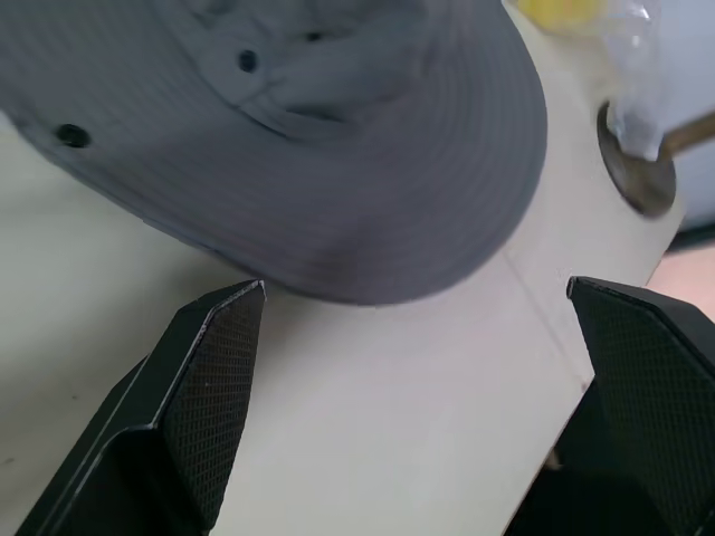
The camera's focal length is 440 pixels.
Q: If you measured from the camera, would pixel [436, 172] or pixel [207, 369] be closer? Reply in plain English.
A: Looks like pixel [207, 369].
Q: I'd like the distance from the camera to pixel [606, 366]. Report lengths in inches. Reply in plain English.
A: About 3.4 inches from the camera.
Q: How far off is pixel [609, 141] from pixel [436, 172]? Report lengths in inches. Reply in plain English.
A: roughly 10.3 inches
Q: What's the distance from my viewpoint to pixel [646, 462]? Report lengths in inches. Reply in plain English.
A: 3.0 inches from the camera.
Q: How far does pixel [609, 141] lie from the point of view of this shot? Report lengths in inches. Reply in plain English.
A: Depth: 16.2 inches.
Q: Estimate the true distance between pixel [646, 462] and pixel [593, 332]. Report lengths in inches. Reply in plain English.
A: About 1.1 inches.
